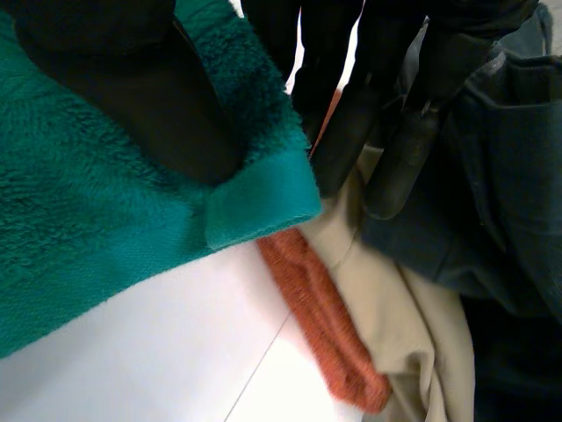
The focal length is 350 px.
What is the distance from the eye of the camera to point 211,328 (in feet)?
0.589

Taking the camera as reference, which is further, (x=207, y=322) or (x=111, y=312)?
(x=207, y=322)

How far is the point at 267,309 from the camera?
0.216 meters

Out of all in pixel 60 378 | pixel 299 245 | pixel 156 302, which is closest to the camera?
pixel 60 378

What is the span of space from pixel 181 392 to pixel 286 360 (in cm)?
8.1

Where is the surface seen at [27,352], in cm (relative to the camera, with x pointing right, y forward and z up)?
(-8.6, 11.7, -5.0)

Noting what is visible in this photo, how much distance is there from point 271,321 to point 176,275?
3.01 inches

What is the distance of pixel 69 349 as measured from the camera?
127mm

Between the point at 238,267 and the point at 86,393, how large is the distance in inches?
3.78

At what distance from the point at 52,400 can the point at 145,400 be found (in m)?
0.037

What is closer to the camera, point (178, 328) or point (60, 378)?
point (60, 378)

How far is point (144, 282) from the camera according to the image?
0.155m

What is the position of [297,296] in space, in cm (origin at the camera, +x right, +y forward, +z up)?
(1.2, 22.2, -5.7)

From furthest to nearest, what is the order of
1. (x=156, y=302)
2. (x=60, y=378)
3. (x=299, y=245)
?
(x=299, y=245) → (x=156, y=302) → (x=60, y=378)

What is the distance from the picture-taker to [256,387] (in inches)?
7.74

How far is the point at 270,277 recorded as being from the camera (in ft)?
0.736

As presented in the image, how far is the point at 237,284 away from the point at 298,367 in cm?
7.7

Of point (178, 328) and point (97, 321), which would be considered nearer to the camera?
point (97, 321)

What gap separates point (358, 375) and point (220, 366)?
10.0cm

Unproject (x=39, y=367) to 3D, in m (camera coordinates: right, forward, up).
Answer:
(-0.083, 0.118, -0.055)

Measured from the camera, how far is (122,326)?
14.4cm

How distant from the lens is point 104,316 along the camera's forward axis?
0.454 ft

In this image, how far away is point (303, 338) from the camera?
0.239 metres
